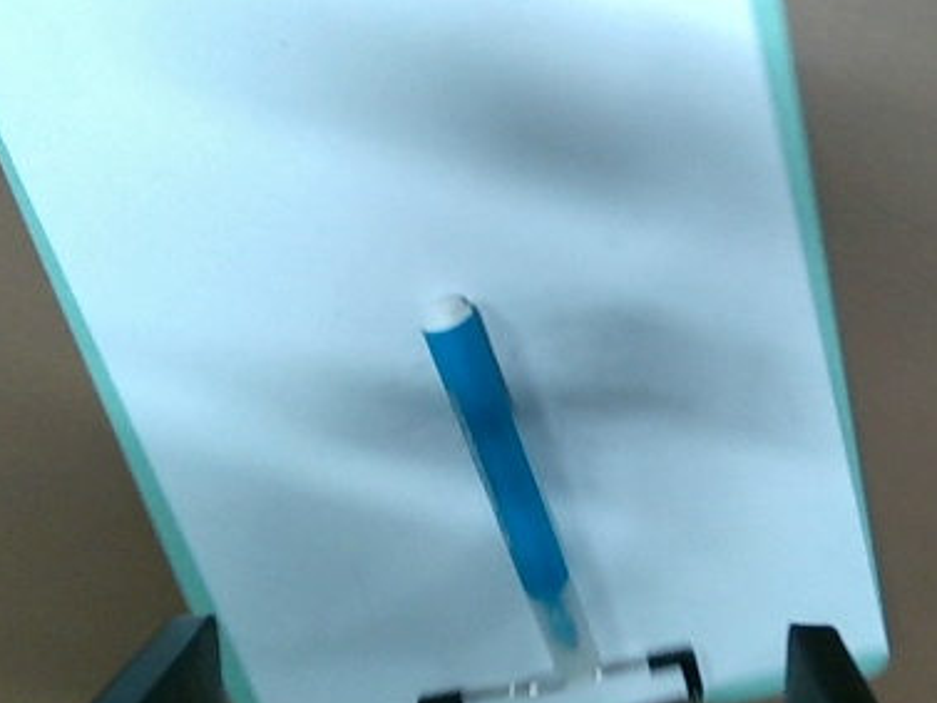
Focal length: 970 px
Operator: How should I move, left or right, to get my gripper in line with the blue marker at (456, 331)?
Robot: Should be left.
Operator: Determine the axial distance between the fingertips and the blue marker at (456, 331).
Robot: 0.116 m.
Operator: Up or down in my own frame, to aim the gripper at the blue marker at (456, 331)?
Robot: You'd move up.
